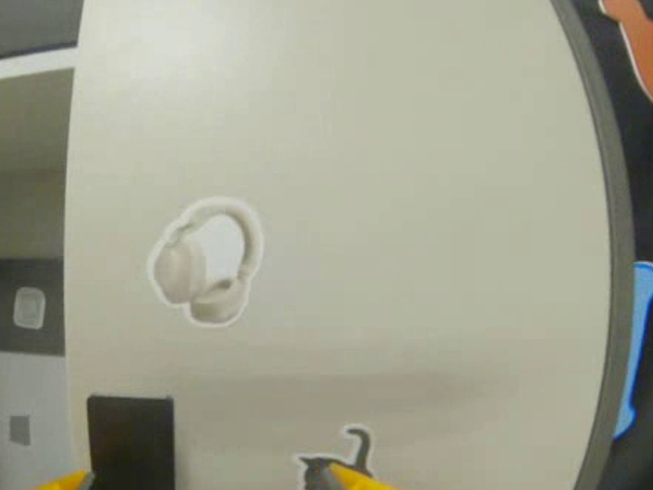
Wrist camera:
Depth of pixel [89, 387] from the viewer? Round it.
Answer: 0.17m
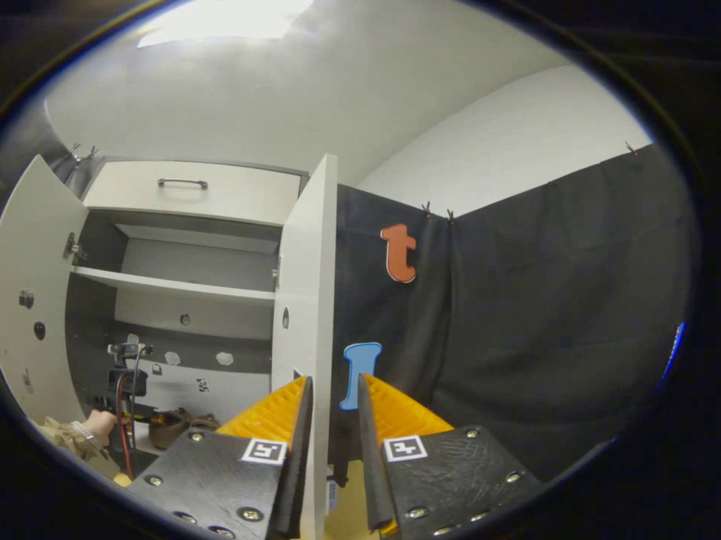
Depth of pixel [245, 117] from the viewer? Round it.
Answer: 1.54m
